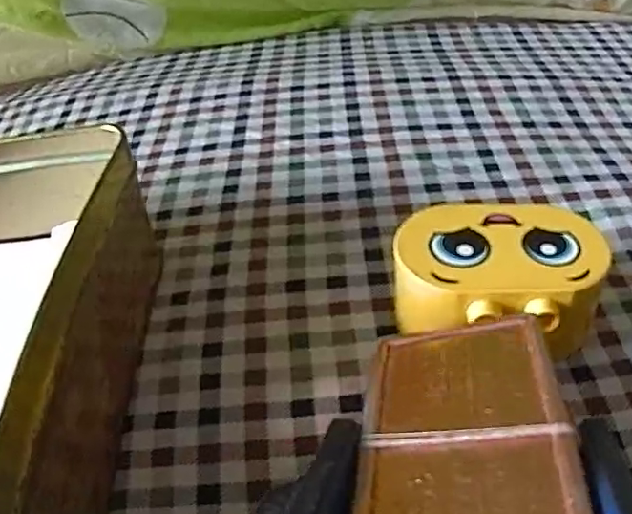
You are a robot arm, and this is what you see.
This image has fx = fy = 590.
Looking at this photo, what's the depth of the spot at pixel x=603, y=193? [mm] -> roughly 218 mm
How far away does the spot at pixel x=236, y=245 sit from the point where this was shot? [mm] -> roughly 217 mm
How far away does the spot at pixel x=178, y=443 sit from the point where this was shot? [mm] -> roughly 157 mm
